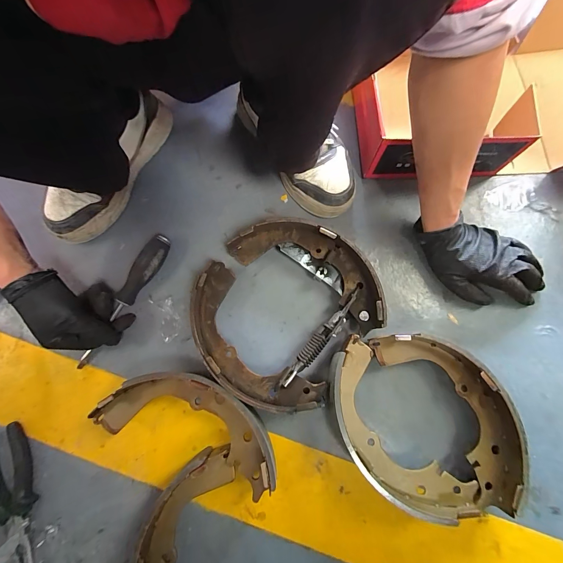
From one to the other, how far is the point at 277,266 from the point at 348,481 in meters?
0.304

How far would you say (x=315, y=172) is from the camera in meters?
0.433

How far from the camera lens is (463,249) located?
41.1cm

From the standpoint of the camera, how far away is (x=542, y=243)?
1.521 feet

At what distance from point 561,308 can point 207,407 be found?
52.4 cm

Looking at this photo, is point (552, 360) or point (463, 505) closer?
point (463, 505)

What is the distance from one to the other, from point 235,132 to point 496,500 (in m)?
0.644

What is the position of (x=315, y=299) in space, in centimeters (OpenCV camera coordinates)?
(5.1, 2.8, 44.1)

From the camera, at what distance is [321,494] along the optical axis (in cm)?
37.4

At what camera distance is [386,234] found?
0.467 meters

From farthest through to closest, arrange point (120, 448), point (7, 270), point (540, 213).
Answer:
point (540, 213) > point (120, 448) > point (7, 270)

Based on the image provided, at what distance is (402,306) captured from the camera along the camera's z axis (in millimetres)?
437

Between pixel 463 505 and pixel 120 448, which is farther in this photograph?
pixel 120 448

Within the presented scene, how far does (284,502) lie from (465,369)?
0.951 ft

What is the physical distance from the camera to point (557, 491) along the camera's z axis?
0.378 metres

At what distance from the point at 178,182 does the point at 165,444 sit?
1.288 feet

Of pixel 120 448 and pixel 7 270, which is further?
pixel 120 448

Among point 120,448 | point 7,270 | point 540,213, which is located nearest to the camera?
point 7,270

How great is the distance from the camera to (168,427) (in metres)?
0.396

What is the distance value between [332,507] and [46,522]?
355 mm

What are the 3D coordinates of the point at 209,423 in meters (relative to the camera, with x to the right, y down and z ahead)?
(-0.098, 0.192, 0.398)

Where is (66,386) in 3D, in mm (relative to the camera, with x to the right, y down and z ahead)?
(-303, 147, 414)

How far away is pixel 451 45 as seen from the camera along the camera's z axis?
0.856 ft
